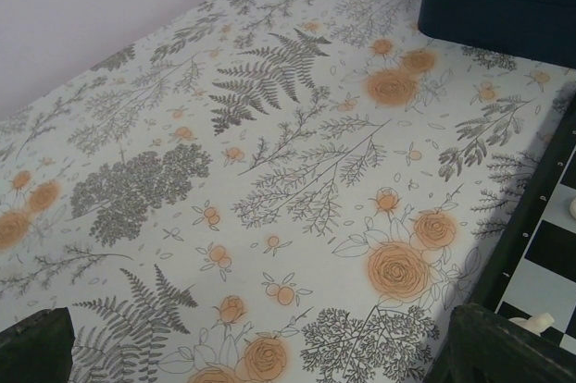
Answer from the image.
> Does the dark blue square box at (532,10) lie on the left-hand or right-hand side of the gripper?
1) left
2) right
2
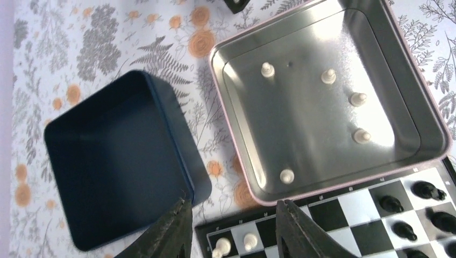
> Does the silver tin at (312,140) lie on the left-hand or right-hand side of the gripper?
1) left
2) right
2
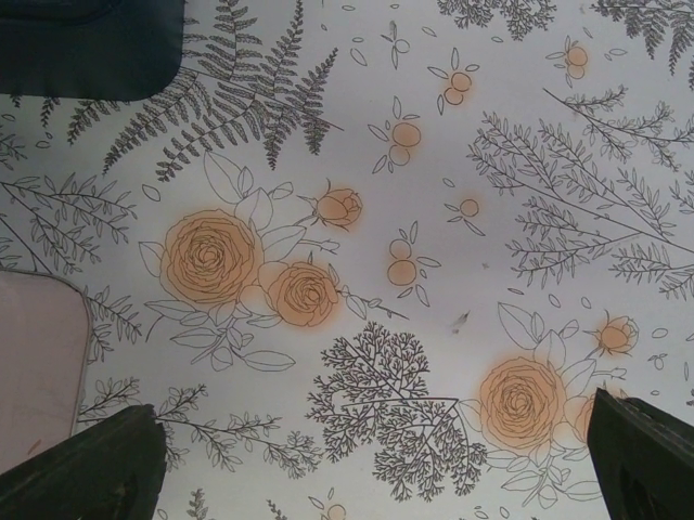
> Does the tin at (13,358) lie on the left-hand or right-hand side of the gripper?
1) right
2) left
2
